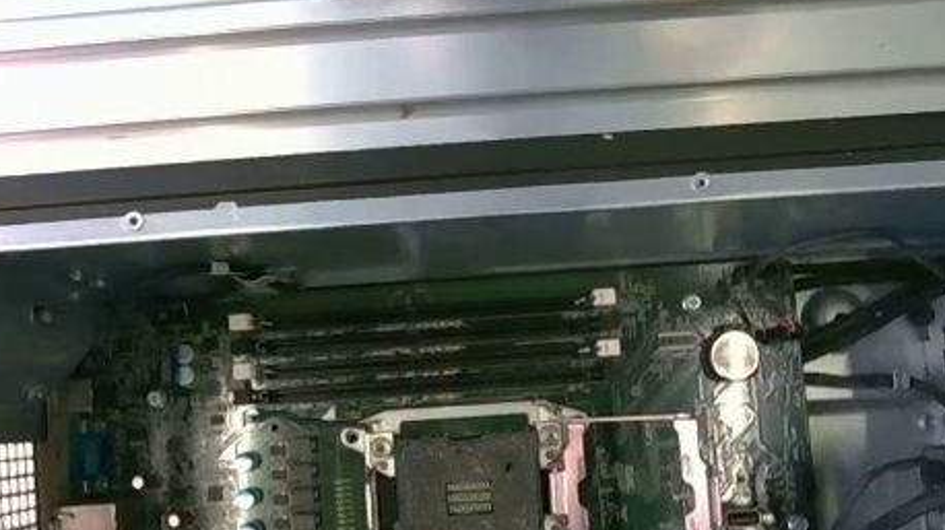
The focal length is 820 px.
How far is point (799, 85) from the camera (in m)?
0.371
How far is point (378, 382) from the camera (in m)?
0.342
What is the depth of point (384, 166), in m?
0.198
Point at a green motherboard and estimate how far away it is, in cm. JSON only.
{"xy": [230, 446], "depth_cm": 34.3}
